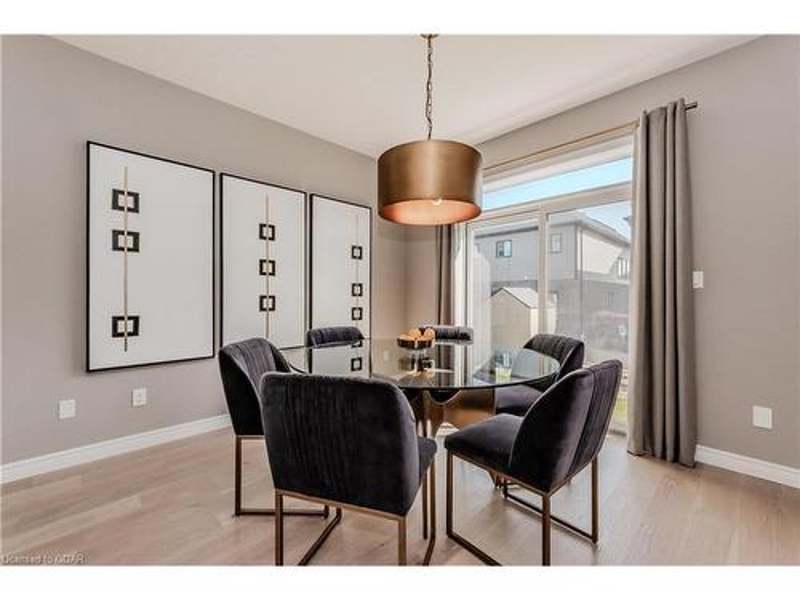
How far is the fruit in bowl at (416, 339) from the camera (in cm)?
230.1
